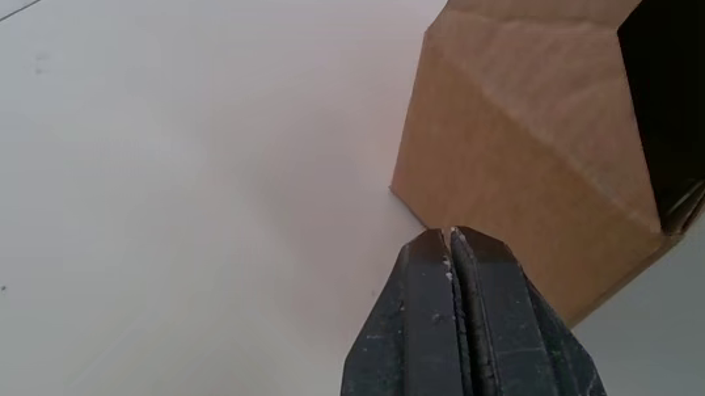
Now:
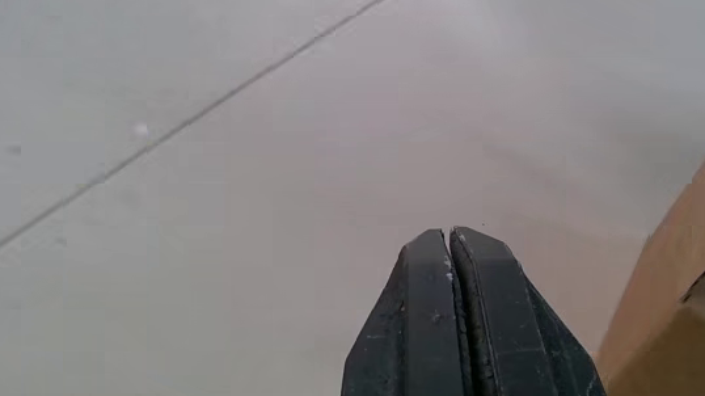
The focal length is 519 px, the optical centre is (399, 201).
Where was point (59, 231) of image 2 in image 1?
[74, 12]
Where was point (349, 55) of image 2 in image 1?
out of view
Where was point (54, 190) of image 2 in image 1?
out of view
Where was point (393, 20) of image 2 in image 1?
out of view
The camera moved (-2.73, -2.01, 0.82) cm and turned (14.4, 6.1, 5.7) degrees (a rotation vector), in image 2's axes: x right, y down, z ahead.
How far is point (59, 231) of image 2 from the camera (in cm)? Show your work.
Same point in image 1: (74, 12)
Lens distortion: small
With the camera's turn undone = (74, 12) rotated by (-14.4, -6.1, -5.7) degrees = (-1, 177)
Shift in x = -1 - 59 = -60 px
Pixels from centre = -1 - 399 = -400 px
Depth = (focal length * move right - pixels from centre * move ahead) / shift = (519 * (-2.73) - (-400) * 0.82) / (-60) = (-1416.87 - (-328)) / (-60) = -1088.87 / (-60) = 18.1 cm
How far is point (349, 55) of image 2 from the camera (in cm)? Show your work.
Same point in image 1: out of view, so can't triangulate
Depth by eye: about 30.0 cm
